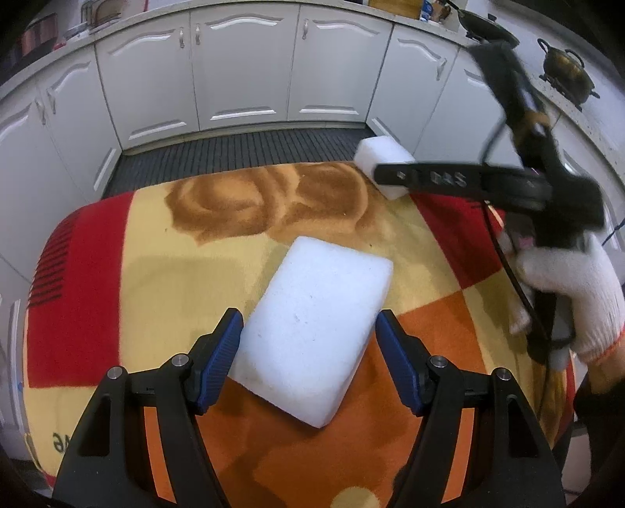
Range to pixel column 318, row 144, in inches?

44.1 in, roughly.

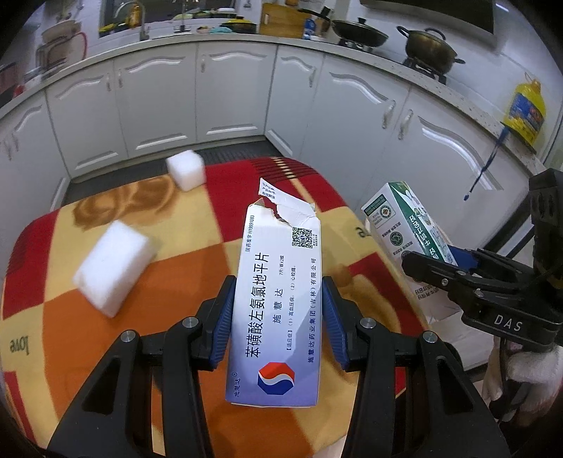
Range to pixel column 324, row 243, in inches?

10.0 in, roughly.

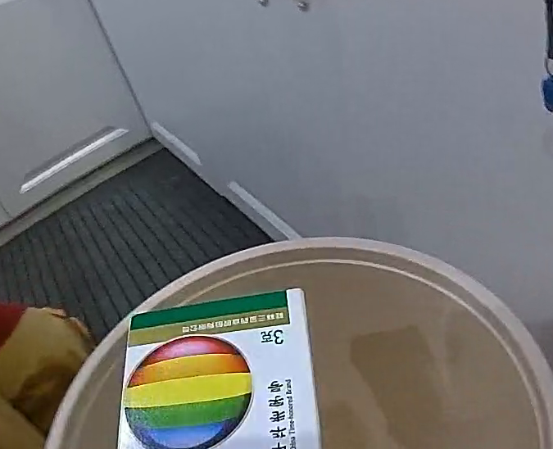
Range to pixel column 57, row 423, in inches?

9.6 in, roughly.

